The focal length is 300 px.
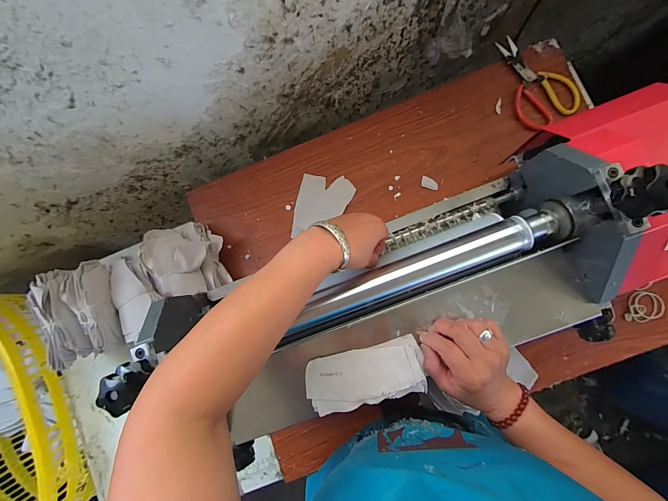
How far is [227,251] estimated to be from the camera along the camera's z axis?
0.61 metres

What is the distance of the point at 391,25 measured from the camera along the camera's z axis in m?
0.55

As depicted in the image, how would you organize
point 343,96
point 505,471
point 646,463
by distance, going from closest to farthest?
point 505,471 < point 343,96 < point 646,463

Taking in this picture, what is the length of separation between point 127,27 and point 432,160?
515 mm

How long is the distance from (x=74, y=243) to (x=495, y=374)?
1049 millimetres

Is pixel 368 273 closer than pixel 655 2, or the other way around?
pixel 368 273

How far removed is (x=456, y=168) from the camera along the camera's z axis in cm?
58.8

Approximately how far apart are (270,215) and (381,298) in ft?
1.13

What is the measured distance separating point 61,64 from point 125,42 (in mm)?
85

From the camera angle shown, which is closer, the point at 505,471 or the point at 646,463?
the point at 505,471

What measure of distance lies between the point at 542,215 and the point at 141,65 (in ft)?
1.88

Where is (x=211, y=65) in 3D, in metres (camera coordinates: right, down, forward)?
(-0.195, -0.295, 0.474)

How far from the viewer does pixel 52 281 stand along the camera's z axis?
0.52m

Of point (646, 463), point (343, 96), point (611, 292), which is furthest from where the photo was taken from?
point (646, 463)

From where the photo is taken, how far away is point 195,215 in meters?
0.63

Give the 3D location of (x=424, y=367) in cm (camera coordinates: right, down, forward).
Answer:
(11.2, 14.6, 36.9)

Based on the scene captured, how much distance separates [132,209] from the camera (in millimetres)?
786

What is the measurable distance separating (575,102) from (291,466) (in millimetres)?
892

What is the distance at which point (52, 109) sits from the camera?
0.43 m

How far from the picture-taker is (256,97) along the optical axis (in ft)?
1.91

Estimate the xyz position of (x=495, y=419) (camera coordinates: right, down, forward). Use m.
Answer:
(0.196, 0.205, 0.361)

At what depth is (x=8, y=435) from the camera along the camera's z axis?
836mm
